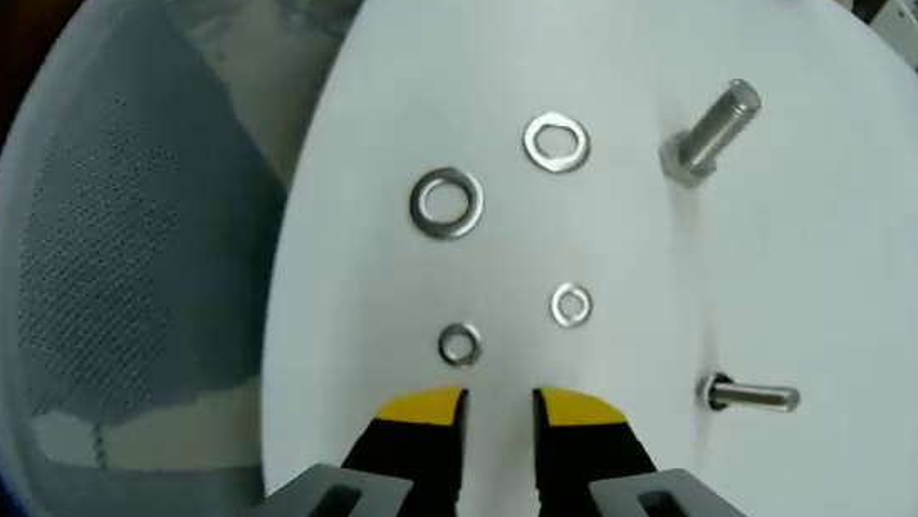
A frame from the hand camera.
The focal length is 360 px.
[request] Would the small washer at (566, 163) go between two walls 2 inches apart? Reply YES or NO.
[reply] YES
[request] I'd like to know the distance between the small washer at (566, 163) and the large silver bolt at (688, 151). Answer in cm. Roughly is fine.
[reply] I get 7 centimeters.
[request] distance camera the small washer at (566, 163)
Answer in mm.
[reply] Roughly 176 millimeters from the viewpoint.
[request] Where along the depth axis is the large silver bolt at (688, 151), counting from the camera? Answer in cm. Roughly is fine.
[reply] I'd say 16 centimeters.
